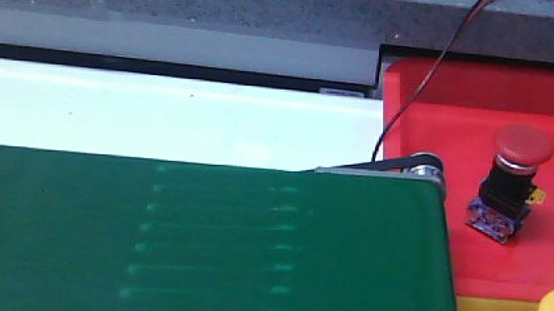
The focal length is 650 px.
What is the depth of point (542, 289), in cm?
38.7
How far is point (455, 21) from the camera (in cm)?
49.6
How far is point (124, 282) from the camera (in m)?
0.316
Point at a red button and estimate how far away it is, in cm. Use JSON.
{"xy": [524, 146], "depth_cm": 40.3}
